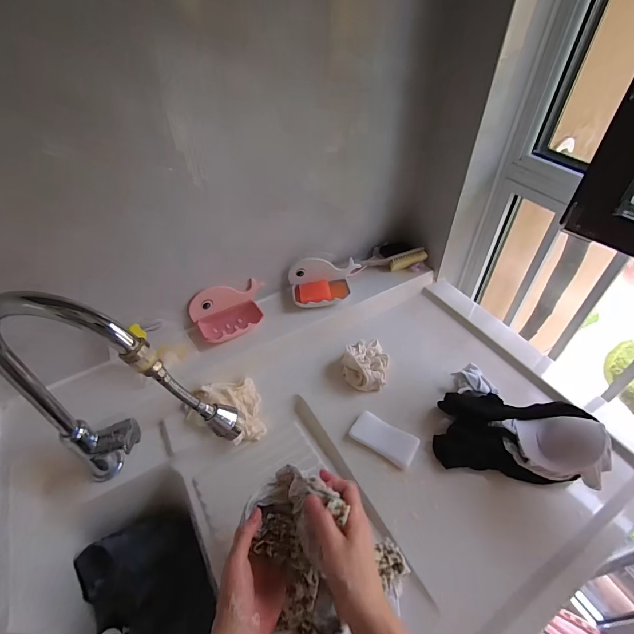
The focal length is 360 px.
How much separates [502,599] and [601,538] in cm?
19.0

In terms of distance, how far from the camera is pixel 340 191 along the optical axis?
30.70 inches

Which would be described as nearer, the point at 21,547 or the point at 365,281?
the point at 21,547

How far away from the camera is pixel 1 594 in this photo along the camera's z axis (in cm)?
45.2

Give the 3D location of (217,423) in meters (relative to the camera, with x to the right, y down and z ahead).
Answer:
(-0.126, 0.135, 0.460)

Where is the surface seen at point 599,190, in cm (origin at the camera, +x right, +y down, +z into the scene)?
(37.4, -16.8, 47.6)

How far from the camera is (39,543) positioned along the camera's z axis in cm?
54.4

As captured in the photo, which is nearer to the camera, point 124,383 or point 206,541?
point 206,541

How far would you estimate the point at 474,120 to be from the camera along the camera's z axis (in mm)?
637

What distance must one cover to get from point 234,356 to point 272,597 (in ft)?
1.290

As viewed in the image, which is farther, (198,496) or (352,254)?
(352,254)

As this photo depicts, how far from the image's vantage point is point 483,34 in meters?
0.567

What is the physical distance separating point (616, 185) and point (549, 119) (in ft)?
0.902

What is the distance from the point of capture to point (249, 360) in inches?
28.07

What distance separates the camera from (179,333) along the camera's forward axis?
72.0 centimetres

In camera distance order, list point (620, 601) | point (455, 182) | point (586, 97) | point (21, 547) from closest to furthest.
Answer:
1. point (21, 547)
2. point (455, 182)
3. point (586, 97)
4. point (620, 601)

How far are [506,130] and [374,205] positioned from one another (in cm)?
28.5

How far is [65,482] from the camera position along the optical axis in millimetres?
652

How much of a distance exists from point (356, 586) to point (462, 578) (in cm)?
22.1

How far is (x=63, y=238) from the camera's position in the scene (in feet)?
2.039

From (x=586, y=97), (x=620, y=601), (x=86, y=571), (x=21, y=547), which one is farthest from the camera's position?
(x=620, y=601)

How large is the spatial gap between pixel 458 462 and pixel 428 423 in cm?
7.5

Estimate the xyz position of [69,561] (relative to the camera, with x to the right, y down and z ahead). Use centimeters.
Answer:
(-39.7, 39.3, 58.4)
